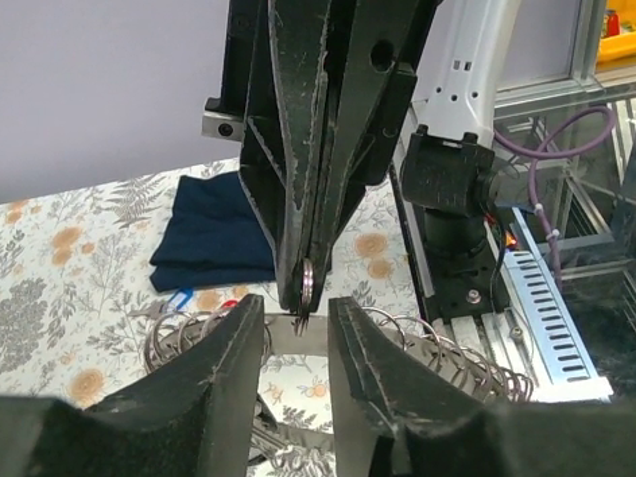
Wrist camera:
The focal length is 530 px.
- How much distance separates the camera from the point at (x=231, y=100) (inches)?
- Roughly 8.3 inches from the viewpoint.
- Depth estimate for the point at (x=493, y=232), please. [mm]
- Estimated at 612 millimetres.
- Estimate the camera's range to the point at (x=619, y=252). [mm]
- That's 551 millimetres.
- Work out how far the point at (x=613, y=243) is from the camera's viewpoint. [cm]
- Its depth is about 56.2 centimetres.
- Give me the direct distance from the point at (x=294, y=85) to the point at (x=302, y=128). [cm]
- ~1.3 centimetres
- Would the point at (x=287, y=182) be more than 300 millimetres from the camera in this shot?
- no
